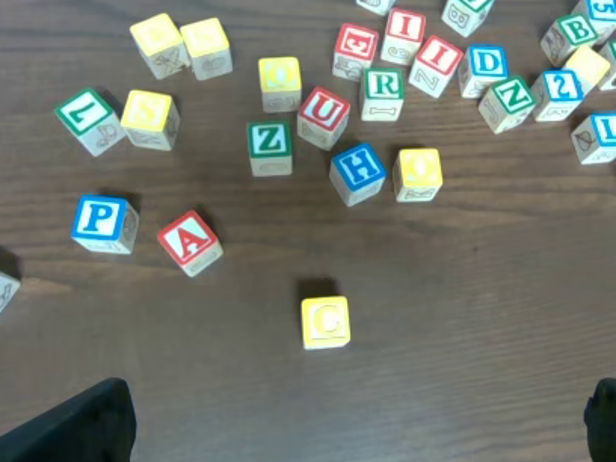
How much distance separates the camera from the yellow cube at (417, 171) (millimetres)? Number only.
350

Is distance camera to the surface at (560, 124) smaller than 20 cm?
No.

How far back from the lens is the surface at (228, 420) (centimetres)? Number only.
32.4

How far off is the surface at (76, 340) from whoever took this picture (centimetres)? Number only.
33.8

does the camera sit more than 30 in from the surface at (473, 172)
No.

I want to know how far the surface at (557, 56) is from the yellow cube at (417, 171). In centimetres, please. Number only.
18.8

